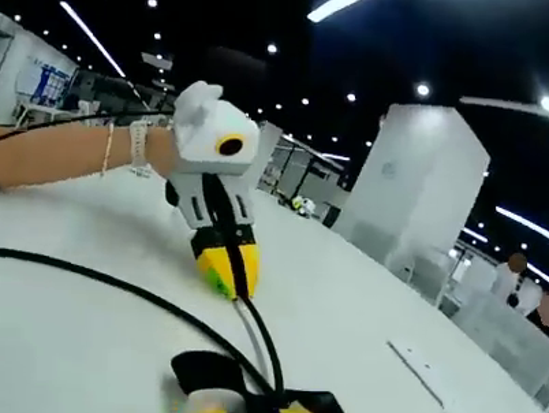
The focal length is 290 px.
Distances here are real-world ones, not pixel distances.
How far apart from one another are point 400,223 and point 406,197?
0.29m

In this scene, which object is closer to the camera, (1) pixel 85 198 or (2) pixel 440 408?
(2) pixel 440 408

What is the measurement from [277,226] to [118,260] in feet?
1.92

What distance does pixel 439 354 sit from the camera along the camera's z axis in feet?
1.22

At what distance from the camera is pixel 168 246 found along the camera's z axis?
0.30 m

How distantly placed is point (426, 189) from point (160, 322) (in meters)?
3.02

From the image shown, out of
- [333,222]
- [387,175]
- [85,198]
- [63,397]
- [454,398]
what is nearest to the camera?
[63,397]

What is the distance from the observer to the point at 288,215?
4.021ft

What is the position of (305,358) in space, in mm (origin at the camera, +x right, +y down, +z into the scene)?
(26, 119, 204)

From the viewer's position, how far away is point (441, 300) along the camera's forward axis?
2112mm

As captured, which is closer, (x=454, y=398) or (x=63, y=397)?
(x=63, y=397)

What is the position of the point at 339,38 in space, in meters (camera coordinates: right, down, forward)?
(0.786, -2.034, 2.955)

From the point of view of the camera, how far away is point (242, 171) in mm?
297

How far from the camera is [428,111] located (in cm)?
287.7

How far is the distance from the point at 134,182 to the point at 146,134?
27.8cm

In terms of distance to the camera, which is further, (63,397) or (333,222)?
(333,222)

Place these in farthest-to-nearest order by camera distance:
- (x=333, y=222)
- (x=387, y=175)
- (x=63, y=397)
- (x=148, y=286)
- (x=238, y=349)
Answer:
(x=333, y=222) > (x=387, y=175) > (x=148, y=286) > (x=238, y=349) > (x=63, y=397)

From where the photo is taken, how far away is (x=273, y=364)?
0.531 ft

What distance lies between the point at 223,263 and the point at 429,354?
34.5 centimetres

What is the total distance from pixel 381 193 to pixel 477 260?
54.34 inches

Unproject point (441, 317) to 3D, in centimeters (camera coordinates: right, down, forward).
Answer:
(52.5, 30.7, 72.9)

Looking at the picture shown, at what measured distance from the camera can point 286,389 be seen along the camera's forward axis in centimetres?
15.5

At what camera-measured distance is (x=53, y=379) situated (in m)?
0.08
